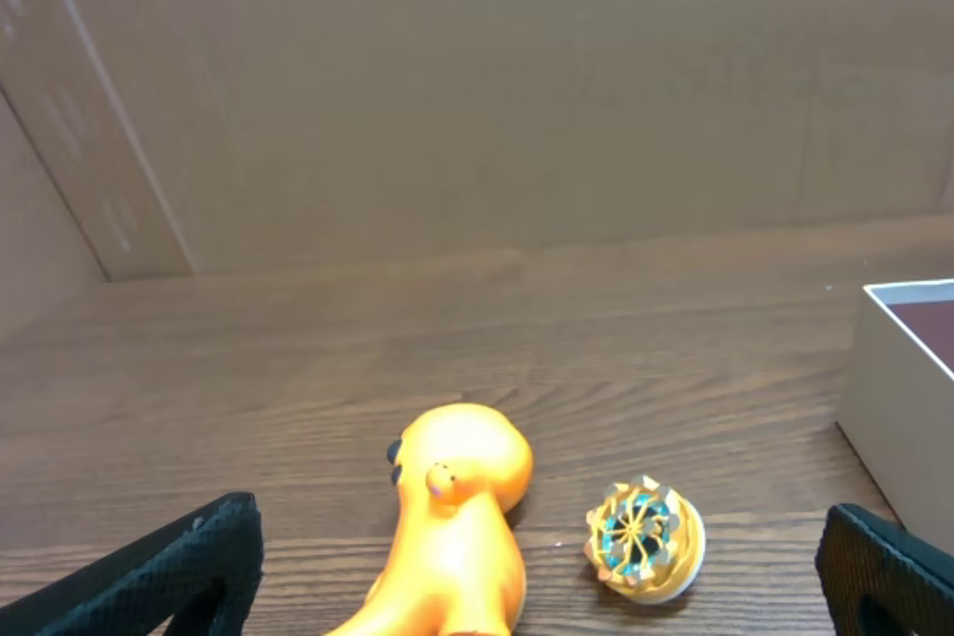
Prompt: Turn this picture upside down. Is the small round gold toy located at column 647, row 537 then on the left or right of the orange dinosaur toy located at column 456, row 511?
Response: Left.

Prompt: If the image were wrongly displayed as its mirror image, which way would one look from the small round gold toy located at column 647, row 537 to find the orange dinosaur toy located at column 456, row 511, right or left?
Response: Right.

